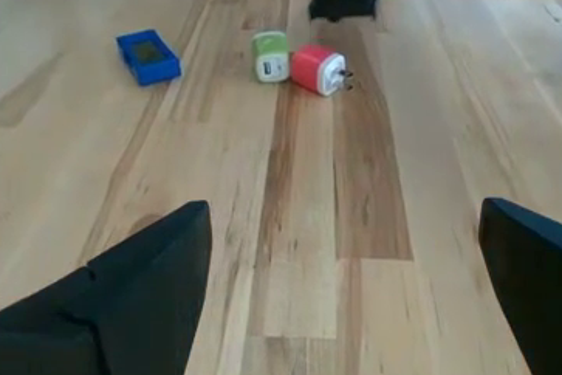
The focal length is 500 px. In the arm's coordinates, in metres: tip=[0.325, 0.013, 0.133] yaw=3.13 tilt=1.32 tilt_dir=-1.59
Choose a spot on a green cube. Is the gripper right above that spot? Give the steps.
Green cube: at (270, 58)
Where the gripper would land: below the image
Offset right in the image ~ -0.038 m
Offset up in the image ~ 0.283 m
Image right, in the arm's axes = (cos(yaw), sin(yaw)) = (cos(3.13), sin(3.13)) = (-1.000, 0.012)
Image up, in the arm's axes = (-sin(yaw), cos(yaw)) = (-0.012, -1.000)
Move = offset right * image right + offset up * image up = -0.038 * (-1.000, 0.012) + 0.283 * (-0.012, -1.000) = (0.035, -0.283) m
Goal = tip + move = (0.325, 0.013) + (0.035, -0.283) = (0.360, -0.270) m
Length of the move = sqrt(0.035**2 + (-0.283)**2) = 0.285 m
Lined up (within 0.02 m)? 0.285 >= 0.02, so no
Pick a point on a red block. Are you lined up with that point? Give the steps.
Red block: at (318, 70)
Where the gripper would land: below the image
Offset right in the image ~ 0.000 m
Offset up in the image ~ 0.268 m
Image right, in the arm's axes = (cos(yaw), sin(yaw)) = (cos(3.13), sin(3.13)) = (-1.000, 0.012)
Image up, in the arm's axes = (-sin(yaw), cos(yaw)) = (-0.012, -1.000)
Move = offset right * image right + offset up * image up = 0.000 * (-1.000, 0.012) + 0.268 * (-0.012, -1.000) = (-0.003, -0.268) m
Goal = tip + move = (0.325, 0.013) + (-0.003, -0.268) = (0.322, -0.255) m
Length of the move = sqrt((-0.003)**2 + (-0.268)**2) = 0.268 m
Lined up (within 0.02 m)? 0.268 >= 0.02, so no
